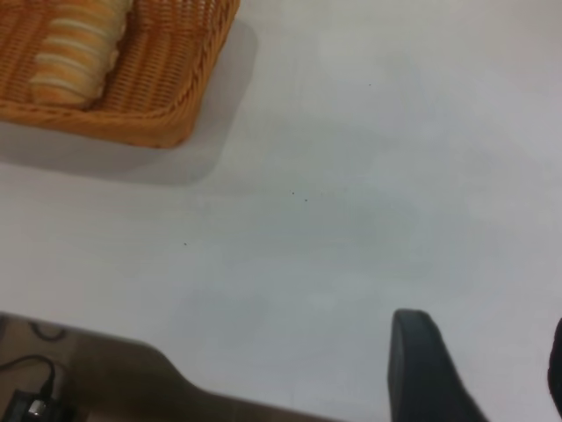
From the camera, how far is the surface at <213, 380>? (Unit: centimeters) 40.1 centimeters
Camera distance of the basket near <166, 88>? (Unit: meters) 0.503 meters
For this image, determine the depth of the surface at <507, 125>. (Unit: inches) 19.2 inches
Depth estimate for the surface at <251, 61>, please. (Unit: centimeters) 53.0 centimeters
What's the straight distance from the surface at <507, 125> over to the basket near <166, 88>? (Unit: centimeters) 31.4 centimeters
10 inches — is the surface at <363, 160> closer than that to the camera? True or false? false
